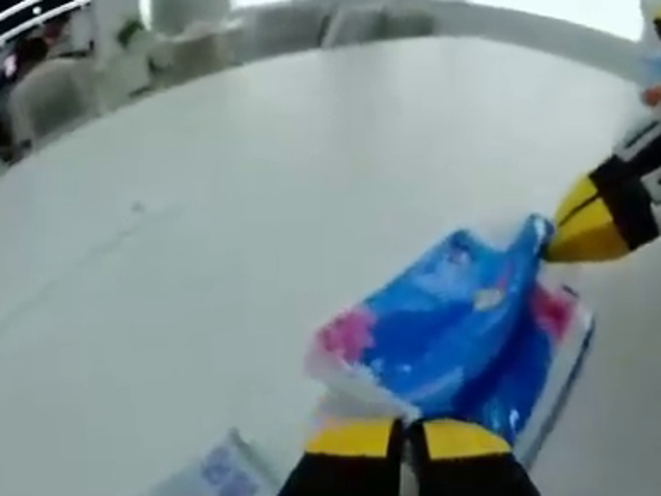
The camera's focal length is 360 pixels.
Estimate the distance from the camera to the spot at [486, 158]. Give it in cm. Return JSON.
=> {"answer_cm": 34.8}
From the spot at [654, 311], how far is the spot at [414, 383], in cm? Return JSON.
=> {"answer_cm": 19.1}
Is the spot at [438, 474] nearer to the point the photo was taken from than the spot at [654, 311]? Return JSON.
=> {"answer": true}
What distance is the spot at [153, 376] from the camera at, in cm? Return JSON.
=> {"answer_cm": 17.8}
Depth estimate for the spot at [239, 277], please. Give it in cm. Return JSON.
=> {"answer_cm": 23.5}
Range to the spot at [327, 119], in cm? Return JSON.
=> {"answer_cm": 46.0}
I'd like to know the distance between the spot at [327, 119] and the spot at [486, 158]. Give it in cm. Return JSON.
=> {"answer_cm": 21.5}
